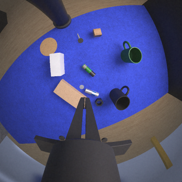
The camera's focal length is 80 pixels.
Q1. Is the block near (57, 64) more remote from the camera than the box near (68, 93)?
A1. No.

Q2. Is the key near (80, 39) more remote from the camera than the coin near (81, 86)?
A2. No.

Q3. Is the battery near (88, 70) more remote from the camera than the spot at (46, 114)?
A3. No.

